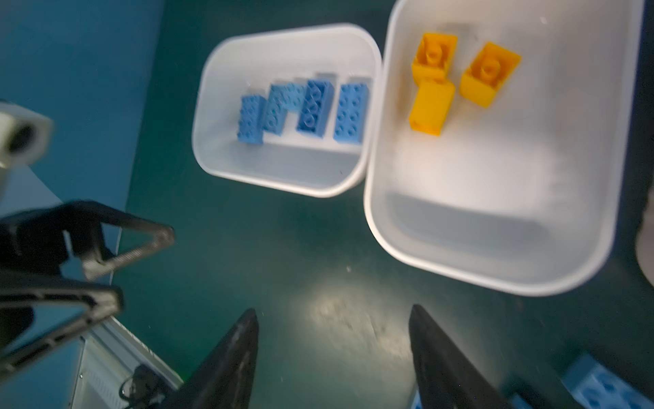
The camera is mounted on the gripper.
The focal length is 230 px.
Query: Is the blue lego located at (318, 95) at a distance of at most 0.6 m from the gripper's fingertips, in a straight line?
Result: yep
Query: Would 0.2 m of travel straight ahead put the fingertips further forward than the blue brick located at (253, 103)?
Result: nope
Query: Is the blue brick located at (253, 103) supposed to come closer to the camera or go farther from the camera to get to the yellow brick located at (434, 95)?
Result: closer
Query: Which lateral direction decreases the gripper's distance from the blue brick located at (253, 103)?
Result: left
